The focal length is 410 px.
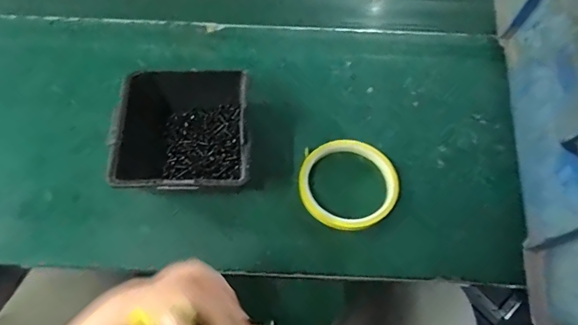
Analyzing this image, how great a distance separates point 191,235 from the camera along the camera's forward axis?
38.6cm

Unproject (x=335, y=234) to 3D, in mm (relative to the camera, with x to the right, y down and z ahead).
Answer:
(44, 68, 394)

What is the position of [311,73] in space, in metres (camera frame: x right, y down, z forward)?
(0.025, -0.100, 0.465)

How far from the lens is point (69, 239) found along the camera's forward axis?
1.256 ft

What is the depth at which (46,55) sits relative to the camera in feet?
1.548

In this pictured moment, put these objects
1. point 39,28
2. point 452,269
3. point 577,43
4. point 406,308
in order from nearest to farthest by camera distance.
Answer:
point 577,43
point 452,269
point 39,28
point 406,308

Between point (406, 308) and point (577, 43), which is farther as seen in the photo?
point (406, 308)

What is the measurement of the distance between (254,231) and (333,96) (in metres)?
0.172

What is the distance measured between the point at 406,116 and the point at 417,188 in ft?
0.277

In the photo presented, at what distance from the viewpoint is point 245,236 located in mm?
389

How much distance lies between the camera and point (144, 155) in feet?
1.344

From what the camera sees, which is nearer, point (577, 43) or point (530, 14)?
point (577, 43)

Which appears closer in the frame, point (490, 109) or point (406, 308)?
point (490, 109)

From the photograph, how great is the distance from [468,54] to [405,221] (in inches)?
8.64

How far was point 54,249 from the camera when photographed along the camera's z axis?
0.379 metres

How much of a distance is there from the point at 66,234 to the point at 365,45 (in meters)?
0.372

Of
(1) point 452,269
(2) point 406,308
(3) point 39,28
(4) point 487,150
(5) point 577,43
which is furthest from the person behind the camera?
(2) point 406,308

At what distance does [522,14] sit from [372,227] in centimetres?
27.6

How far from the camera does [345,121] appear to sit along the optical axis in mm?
444

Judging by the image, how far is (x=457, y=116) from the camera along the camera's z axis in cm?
44.5

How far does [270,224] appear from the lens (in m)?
0.394

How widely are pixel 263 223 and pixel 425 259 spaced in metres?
0.154

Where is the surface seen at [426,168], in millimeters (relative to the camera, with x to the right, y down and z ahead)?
(140, 6, 419)
